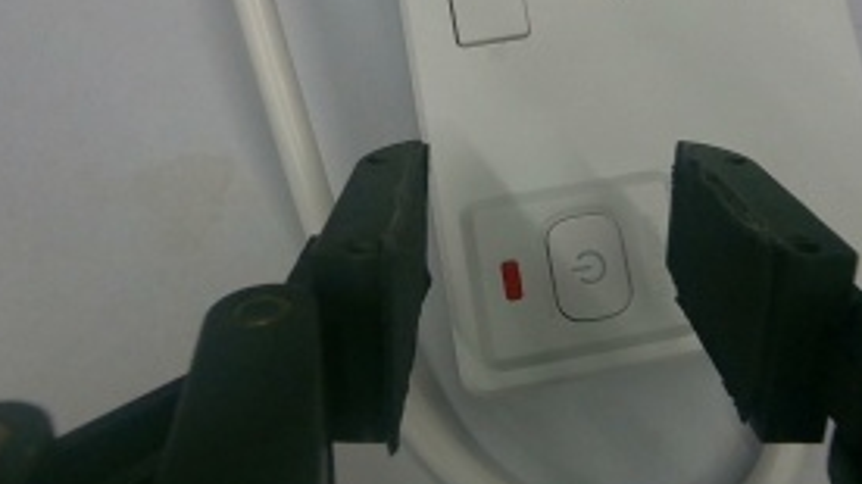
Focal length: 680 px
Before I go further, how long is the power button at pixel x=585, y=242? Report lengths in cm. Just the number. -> 2
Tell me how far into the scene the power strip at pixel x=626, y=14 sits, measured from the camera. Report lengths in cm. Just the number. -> 13
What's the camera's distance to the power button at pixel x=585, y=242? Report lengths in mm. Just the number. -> 118
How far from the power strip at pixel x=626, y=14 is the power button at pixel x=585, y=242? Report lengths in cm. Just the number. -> 4
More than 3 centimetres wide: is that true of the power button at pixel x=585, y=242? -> No.
